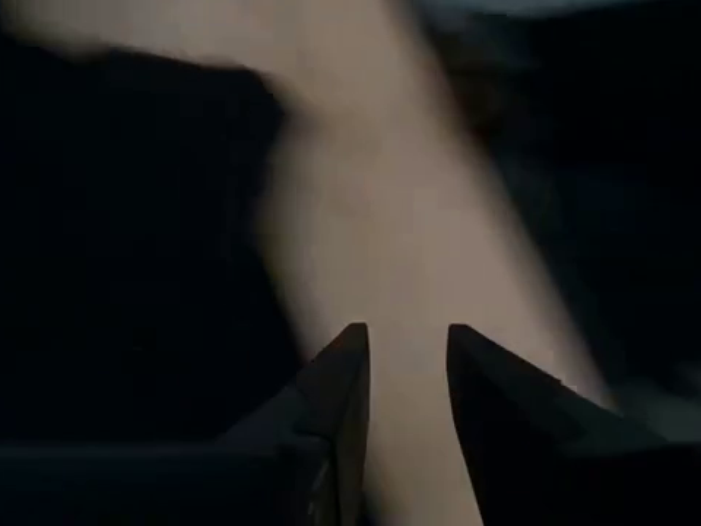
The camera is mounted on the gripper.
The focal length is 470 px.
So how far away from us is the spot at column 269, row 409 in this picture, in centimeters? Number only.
6.6
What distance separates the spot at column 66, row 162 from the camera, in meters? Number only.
0.258
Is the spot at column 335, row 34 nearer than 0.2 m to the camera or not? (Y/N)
N.
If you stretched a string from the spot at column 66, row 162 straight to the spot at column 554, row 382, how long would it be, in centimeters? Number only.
27.0
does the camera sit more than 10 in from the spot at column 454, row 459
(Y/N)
N.
